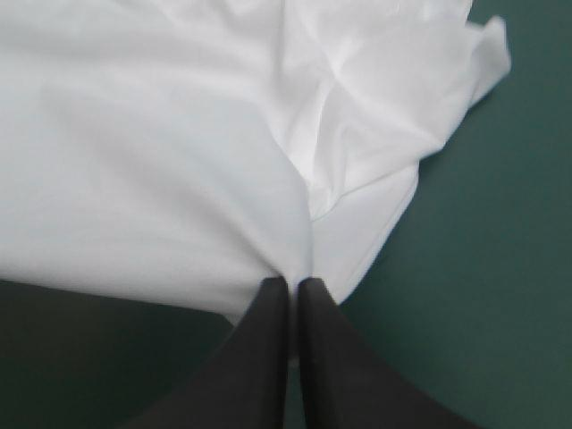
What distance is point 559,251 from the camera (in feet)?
0.824

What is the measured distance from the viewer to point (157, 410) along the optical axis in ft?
0.208

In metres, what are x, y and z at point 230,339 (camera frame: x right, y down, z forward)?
(-0.011, 0.029, 0.087)

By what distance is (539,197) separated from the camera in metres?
0.259

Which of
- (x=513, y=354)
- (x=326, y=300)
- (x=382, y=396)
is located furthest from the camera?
(x=513, y=354)

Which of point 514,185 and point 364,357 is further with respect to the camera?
point 514,185

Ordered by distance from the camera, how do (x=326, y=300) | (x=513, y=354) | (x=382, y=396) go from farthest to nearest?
(x=513, y=354) → (x=326, y=300) → (x=382, y=396)

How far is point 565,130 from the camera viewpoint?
0.265m

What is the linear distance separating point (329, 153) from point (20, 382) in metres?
0.242

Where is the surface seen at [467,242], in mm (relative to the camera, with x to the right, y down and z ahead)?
(107, 29, 259)

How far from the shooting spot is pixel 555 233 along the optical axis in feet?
0.831

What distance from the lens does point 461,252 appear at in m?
0.259

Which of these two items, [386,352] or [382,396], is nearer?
[382,396]

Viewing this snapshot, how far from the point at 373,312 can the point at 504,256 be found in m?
0.082

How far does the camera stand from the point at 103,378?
0.900 feet

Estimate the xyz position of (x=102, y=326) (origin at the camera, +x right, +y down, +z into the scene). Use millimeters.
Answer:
(-115, 84, 281)

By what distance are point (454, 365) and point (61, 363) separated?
0.237m

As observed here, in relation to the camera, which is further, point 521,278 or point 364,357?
point 521,278

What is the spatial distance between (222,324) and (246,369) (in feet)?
0.661

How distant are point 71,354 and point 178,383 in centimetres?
7.4

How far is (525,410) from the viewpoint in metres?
0.234

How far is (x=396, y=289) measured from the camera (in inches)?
10.22

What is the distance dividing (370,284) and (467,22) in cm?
18.1
